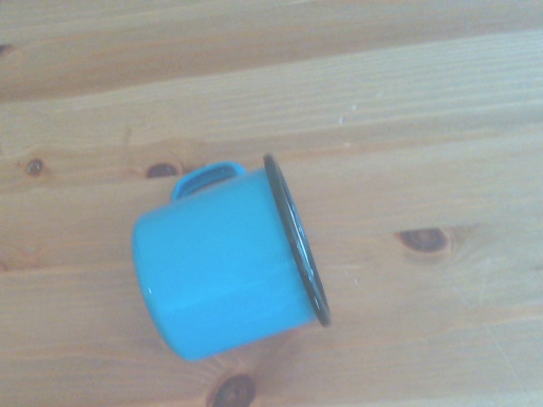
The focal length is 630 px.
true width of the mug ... 8 centimetres
